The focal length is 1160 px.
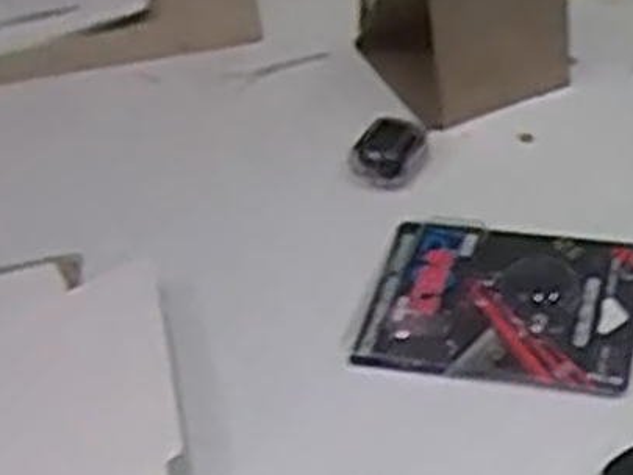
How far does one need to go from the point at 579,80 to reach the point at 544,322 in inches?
9.14

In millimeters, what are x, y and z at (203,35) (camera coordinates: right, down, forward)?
(-89, -163, 979)

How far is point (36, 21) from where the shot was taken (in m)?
0.952

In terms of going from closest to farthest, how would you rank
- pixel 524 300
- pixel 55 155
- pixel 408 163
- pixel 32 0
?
pixel 524 300 < pixel 408 163 < pixel 55 155 < pixel 32 0

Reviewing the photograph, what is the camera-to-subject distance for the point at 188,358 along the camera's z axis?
636 mm

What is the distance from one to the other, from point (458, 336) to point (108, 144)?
31.6cm

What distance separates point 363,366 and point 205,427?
0.297ft

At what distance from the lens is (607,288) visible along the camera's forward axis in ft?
2.108

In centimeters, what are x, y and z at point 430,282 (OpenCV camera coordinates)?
(6.4, 2.5, 64.7)

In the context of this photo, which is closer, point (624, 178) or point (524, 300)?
point (524, 300)

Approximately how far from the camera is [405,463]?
0.573m

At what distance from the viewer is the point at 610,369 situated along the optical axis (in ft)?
1.968

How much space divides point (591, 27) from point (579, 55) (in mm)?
31

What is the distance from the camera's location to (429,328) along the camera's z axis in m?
0.629

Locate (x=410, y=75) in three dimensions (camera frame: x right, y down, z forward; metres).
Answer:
(0.063, -0.107, 0.775)

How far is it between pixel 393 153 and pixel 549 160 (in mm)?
107

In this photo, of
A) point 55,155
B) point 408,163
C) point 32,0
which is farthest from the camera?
point 32,0

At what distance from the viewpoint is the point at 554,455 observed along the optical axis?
0.566 m

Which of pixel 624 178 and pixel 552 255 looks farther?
pixel 624 178

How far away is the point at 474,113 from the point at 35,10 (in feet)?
1.243

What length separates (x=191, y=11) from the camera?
960mm

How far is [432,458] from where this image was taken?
22.57 inches

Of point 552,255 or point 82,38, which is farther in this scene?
point 82,38
